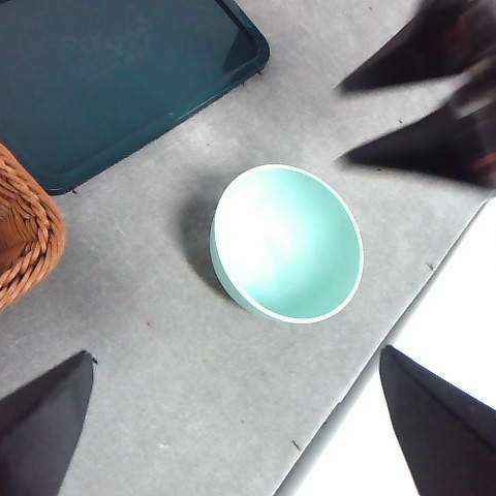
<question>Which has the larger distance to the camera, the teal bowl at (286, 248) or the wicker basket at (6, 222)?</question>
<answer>the teal bowl</answer>
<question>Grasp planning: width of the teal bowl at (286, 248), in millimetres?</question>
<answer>~117 millimetres</answer>
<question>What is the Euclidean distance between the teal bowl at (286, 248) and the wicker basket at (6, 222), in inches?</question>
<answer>~8.5 inches</answer>
